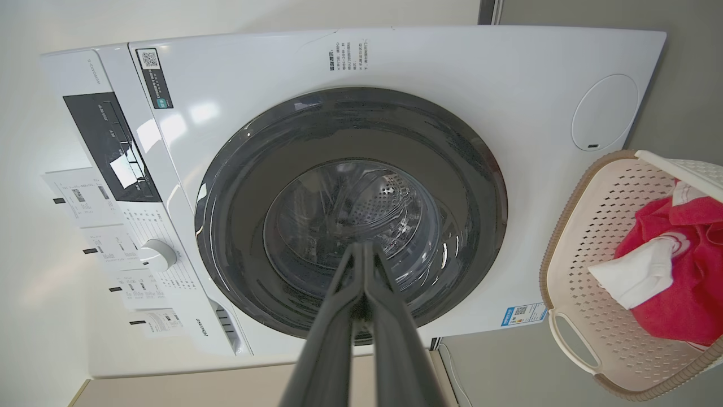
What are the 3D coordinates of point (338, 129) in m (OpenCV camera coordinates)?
(-0.027, -0.087, 0.331)

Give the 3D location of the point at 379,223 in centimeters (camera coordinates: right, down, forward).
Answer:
(3.3, 3.8, 50.4)

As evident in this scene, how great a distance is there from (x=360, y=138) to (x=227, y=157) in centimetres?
17.0

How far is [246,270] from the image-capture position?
439mm

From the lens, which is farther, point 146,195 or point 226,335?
point 226,335

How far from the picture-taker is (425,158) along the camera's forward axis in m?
0.358

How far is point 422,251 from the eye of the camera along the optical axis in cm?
50.1

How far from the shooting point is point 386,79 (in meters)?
0.330

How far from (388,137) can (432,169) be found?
78 millimetres

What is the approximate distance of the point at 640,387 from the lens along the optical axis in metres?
0.331

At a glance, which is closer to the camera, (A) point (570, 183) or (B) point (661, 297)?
(B) point (661, 297)

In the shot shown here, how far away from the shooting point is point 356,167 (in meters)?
0.433

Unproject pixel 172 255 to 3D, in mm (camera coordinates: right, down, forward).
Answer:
(-313, 88, 450)

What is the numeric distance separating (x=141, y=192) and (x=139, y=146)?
77mm

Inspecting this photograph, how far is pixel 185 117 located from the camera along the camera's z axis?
343 mm

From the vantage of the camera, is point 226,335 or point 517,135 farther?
point 226,335

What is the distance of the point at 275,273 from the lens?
1.548 ft

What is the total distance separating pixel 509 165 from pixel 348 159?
0.239 meters

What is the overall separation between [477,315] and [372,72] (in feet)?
1.730

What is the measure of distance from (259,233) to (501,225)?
1.223 feet

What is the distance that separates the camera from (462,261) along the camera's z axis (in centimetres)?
47.1
